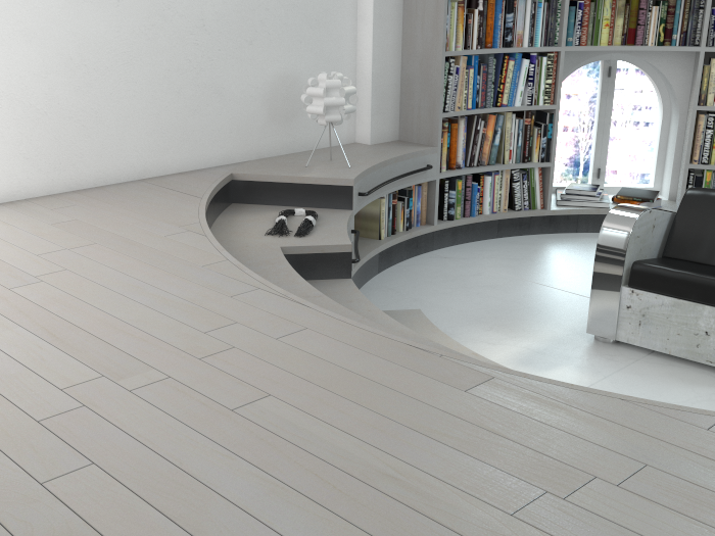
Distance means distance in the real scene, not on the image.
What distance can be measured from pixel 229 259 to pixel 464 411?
1.47 m

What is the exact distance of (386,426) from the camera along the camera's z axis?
2.22 m

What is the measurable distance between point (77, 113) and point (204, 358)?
2378 mm

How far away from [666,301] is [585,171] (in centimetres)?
2000

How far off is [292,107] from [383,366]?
10.6ft

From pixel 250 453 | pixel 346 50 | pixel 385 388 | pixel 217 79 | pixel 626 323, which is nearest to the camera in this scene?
pixel 250 453

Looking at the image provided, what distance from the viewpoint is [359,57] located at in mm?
5797

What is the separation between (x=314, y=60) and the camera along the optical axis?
219 inches

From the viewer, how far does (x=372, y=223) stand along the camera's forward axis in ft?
18.5

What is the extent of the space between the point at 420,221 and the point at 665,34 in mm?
2057

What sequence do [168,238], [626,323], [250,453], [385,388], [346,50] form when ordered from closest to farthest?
[250,453], [385,388], [168,238], [626,323], [346,50]

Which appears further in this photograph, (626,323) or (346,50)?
(346,50)

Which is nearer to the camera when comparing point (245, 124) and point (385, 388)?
point (385, 388)

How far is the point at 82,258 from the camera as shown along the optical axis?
3.47 meters

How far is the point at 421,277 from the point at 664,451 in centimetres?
342

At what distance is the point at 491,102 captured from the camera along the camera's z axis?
607cm

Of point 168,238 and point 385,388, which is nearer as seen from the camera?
point 385,388

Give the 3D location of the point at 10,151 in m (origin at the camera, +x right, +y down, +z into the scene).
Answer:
(-1.67, -0.56, 4.28)

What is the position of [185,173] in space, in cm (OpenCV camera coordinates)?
(-96, -53, 501)

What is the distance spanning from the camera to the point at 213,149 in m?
5.15

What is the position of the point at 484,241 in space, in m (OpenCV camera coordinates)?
(0.87, -0.18, 6.29)

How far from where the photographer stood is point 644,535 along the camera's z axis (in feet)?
5.95

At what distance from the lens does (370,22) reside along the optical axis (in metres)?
5.67
